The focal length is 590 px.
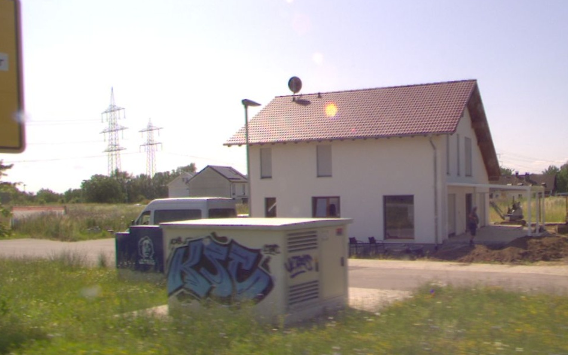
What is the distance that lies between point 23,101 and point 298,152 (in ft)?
67.8

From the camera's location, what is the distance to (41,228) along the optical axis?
146 feet

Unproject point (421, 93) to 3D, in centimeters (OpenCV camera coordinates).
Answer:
(735, -432, 3073)

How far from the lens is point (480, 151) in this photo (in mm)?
34888

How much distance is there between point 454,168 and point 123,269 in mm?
17459

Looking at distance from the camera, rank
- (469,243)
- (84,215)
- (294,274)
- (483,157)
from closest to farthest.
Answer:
(294,274), (469,243), (483,157), (84,215)

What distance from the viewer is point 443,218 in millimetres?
26907

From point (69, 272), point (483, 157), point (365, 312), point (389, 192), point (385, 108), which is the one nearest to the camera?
point (365, 312)

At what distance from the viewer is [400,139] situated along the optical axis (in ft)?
90.8

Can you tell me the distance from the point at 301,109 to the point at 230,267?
2222cm

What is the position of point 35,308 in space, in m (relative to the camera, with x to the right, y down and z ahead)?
(-4.79, 2.48, 12.47)

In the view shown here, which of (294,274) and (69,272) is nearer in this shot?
(294,274)

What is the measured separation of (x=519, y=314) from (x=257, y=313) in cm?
435

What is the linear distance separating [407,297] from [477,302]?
1981 millimetres

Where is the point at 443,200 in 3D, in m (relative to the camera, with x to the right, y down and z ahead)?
(7.54, 1.00, 26.93)

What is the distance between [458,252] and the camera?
963 inches

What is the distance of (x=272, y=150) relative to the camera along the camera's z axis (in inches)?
1234

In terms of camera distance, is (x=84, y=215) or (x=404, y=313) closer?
(x=404, y=313)

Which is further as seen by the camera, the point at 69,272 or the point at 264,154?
the point at 264,154

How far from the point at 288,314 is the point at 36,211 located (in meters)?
40.8

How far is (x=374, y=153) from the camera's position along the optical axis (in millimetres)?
28327

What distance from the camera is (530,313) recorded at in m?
9.47

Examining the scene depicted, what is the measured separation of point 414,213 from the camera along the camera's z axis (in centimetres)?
2720
